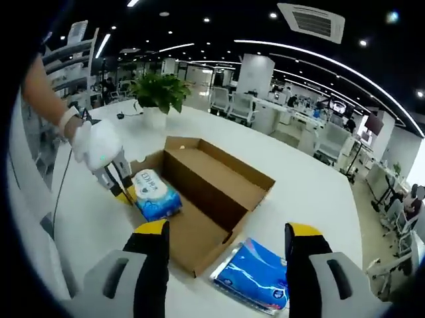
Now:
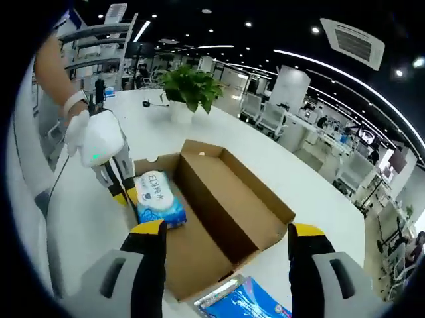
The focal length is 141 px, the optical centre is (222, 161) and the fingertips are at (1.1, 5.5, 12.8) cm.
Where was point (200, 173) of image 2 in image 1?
[185, 162]
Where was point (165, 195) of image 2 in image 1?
[159, 186]
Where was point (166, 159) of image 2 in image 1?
[153, 157]
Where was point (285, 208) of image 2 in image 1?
[265, 177]
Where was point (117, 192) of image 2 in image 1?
[118, 192]
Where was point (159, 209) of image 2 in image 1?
[157, 198]
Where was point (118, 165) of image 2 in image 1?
[116, 167]
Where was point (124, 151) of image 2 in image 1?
[121, 153]
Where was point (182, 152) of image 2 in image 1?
[165, 148]
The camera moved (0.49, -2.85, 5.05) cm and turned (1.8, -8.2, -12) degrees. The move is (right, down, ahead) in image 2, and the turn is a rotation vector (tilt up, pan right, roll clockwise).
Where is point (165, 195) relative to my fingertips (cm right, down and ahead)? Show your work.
Same point in image 1: (159, 186)
Lens distortion: too large to triangulate
Depth by eye ≈ 26.2 cm
Right of the camera ≈ -11.6 cm
Down from the camera ≈ 6.9 cm
From the fingertips = (right, down, depth) − fingertips = (-11.6, 6.9, 26.2) − (1.1, 5.5, 12.8) = (-12.7, 1.4, 13.4) cm
Between the fingers? no
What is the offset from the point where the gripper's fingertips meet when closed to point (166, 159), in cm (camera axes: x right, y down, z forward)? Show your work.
Same point in image 1: (153, 157)
Lens distortion: too large to triangulate
Depth by eye ≈ 32.9 cm
Right of the camera ≈ -13.9 cm
Down from the camera ≈ -0.5 cm
From the fingertips = (right, down, depth) − fingertips = (-13.9, -0.5, 32.9) − (1.1, 5.5, 12.8) = (-15.0, -6.0, 20.1) cm
Between the fingers? no
